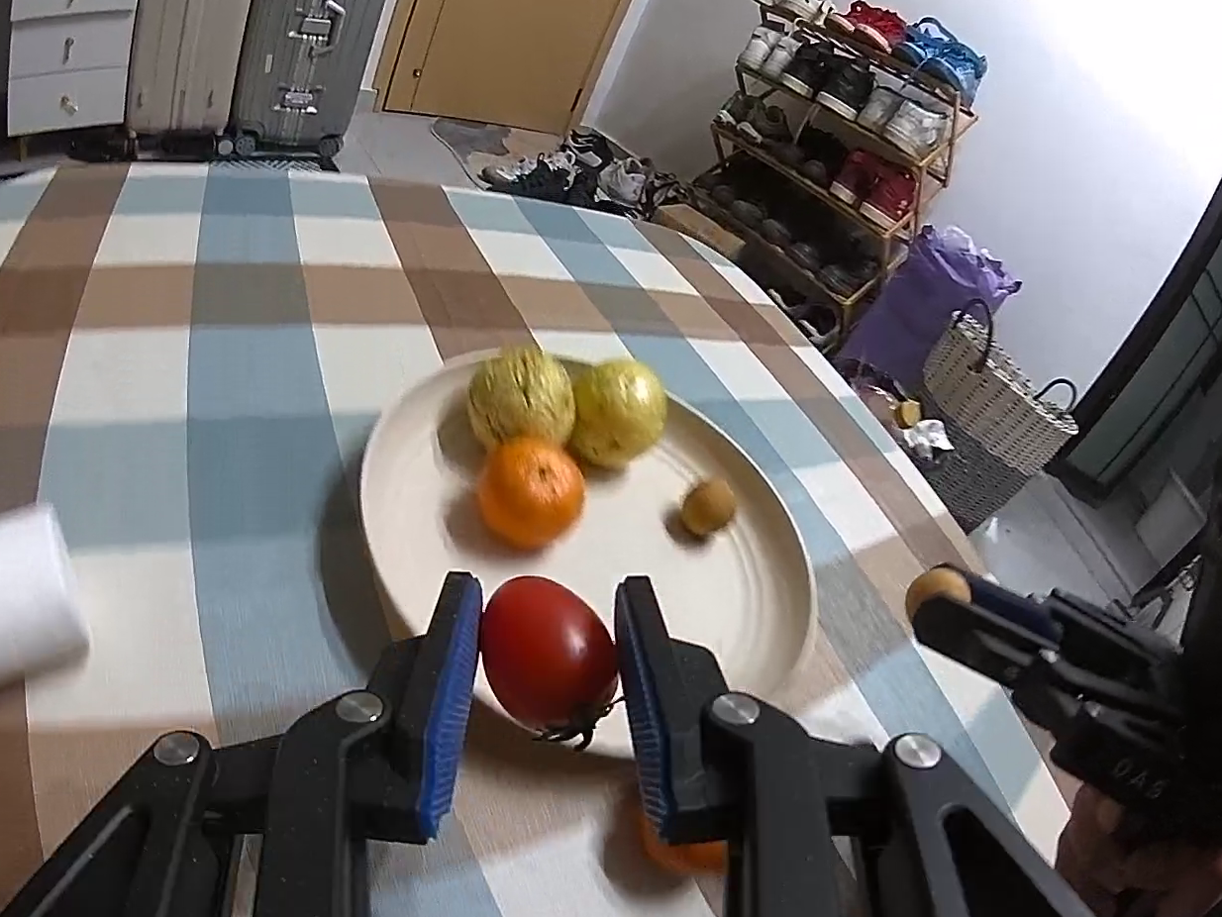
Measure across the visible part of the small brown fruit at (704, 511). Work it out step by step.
True size ≈ 2.8 cm
Opposite edges: (687, 529), (729, 487)
Size in the image = √((729 - 687)² + (529 - 487)²) = 59 px
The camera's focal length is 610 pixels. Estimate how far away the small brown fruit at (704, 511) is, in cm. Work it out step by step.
Distance = focal length × true size / size in the image = 610 × 2.8 / 59 = 28.9 cm
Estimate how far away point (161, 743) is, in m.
0.066
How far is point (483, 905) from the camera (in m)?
0.140
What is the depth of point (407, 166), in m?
1.677
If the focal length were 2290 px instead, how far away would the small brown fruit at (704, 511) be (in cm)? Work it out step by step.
Distance = focal length × true size / size in the image = 2290 × 2.8 / 59 = 108.7 cm
